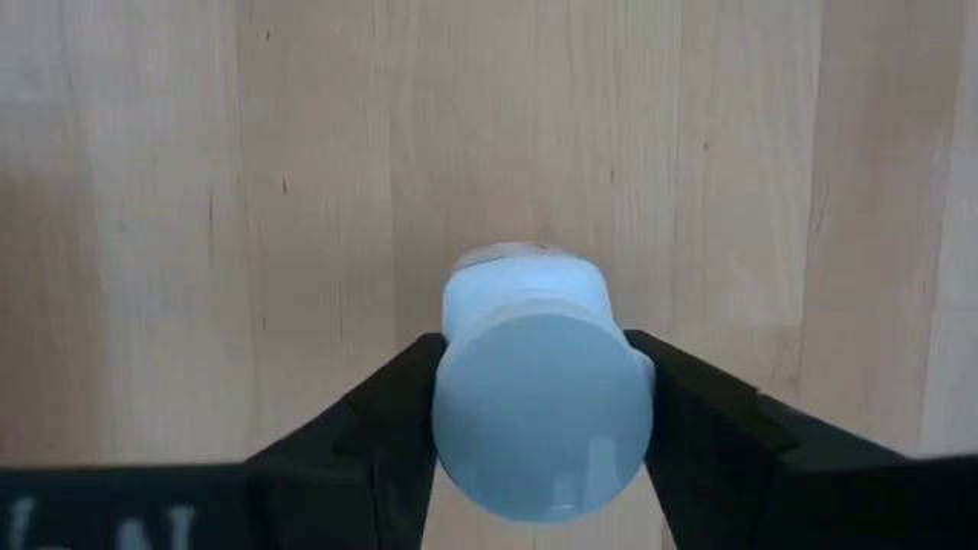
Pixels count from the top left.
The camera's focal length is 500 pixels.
What size is the white bottle along its longest edge (millimetres)? A rough figure will do. Tell me briefly.
It's about 54 mm long.
the white bottle broader than 70 mm
Reply YES or NO.
NO
How far does the camera sit from the white bottle (millimetres)? A rough figure will do. Tell me briefly.
Approximately 85 mm.
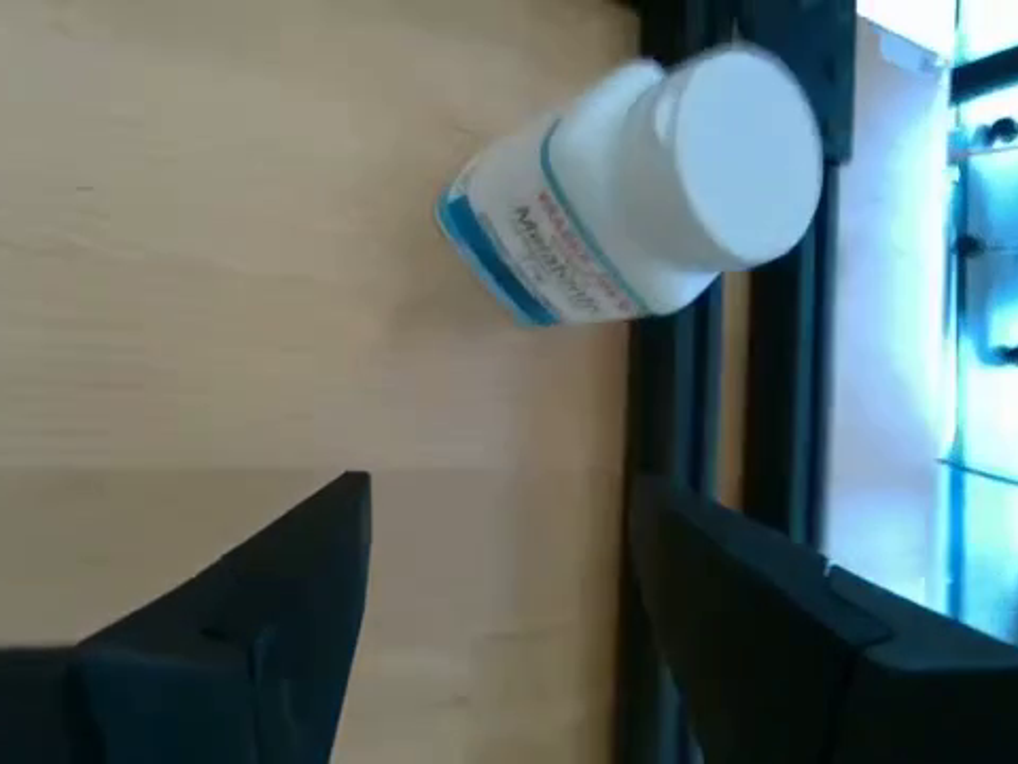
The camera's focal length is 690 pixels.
How far does the camera sit from the white bottle (millimetres)? A rough figure will do. Tell me briefly.
Approximately 128 mm.
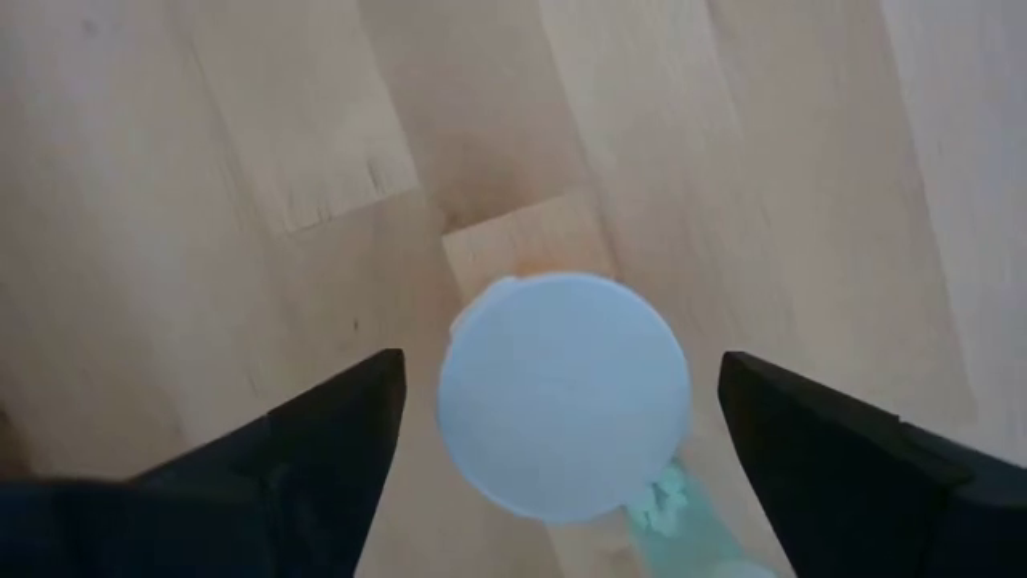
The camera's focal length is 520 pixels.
How far does the camera sit from the white-capped bottle (millimetres)? A rough figure will do. Tell me briefly.
Approximately 89 mm.
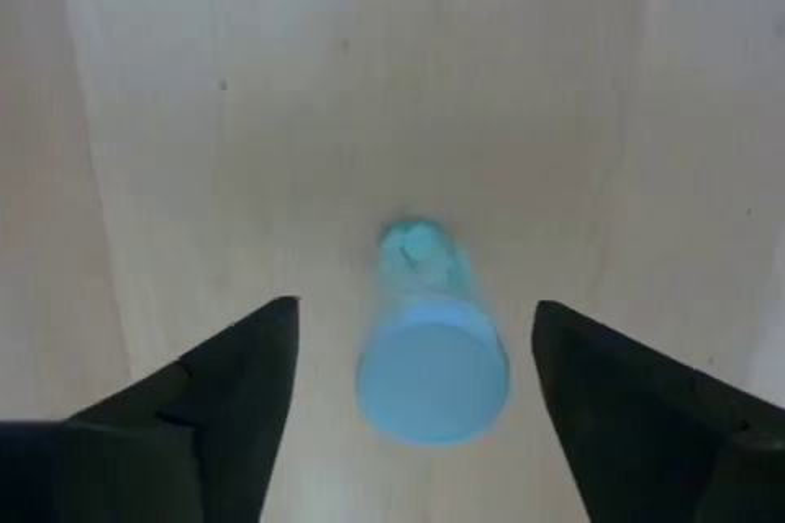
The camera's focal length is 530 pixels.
How far does the camera sit from the small pale greenish medicine bottle (millimetres)? A rough figure will do. Tell me briefly.
Approximately 88 mm.
